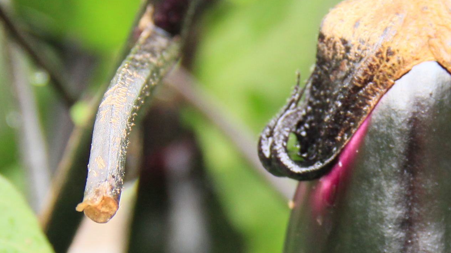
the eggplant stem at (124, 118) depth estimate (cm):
29.2
